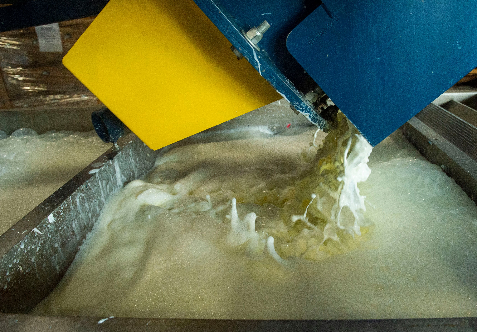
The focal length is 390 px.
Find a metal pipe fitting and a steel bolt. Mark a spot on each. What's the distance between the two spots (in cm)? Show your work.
Metal pipe fitting: pixel (107, 125), depth ≈ 84.1 cm
Steel bolt: pixel (256, 34), depth ≈ 62.9 cm
Difference in the image plane ≈ 33.9 cm
Depth difference = 84.1 − 62.9 = 21.2 cm
Straight-line distance = √(difference in the image plane² + depth difference²) = √(33.9² + 21.2²) = 40.0 cm
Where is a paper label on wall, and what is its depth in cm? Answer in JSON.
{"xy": [49, 37], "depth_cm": 222.3}
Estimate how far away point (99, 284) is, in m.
0.76
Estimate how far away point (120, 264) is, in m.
0.80
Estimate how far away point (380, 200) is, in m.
0.92
